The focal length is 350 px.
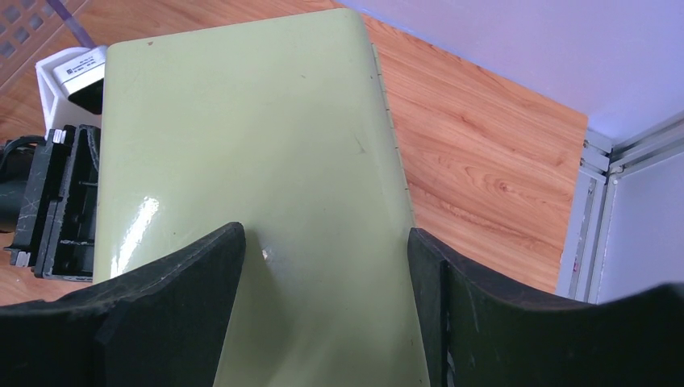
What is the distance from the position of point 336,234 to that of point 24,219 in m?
0.202

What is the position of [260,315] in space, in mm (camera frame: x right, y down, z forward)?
(-32, 51, 142)

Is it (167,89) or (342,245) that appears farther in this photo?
(167,89)

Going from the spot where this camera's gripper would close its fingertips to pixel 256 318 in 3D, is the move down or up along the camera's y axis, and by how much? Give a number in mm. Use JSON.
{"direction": "down", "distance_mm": 35}

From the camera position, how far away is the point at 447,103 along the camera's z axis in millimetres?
424

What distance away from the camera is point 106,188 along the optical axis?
162 millimetres

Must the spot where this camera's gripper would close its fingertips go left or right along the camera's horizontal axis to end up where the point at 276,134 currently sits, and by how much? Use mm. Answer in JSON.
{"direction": "left", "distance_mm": 24}

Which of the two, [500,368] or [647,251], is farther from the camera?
[647,251]

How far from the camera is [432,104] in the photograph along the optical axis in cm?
42.1

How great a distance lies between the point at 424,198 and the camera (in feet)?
1.243

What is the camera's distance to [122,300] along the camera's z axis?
7.0 cm

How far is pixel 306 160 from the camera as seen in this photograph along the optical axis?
0.161 meters

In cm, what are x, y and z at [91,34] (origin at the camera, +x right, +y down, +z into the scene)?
(-28.1, -17.9, 39.0)

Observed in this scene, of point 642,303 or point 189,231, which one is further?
point 189,231

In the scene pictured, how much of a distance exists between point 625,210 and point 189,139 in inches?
20.43

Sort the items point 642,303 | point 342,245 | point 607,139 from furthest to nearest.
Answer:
1. point 607,139
2. point 342,245
3. point 642,303

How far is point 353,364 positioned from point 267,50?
0.154 metres

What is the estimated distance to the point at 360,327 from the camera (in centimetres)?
14.1

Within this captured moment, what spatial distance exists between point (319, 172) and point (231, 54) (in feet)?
0.266

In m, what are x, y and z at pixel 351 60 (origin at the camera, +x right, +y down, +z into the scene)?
(0.007, -0.068, 0.178)

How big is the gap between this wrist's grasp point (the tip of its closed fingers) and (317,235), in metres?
0.004

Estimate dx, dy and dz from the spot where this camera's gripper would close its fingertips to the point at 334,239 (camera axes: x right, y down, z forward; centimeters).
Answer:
(0.4, 0.3, 0.1)

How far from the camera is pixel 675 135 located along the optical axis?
397mm

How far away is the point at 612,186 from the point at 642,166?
0.129 feet

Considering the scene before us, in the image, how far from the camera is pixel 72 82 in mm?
232

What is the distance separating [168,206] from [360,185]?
88 mm

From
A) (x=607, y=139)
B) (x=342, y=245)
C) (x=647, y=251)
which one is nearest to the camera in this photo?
(x=342, y=245)
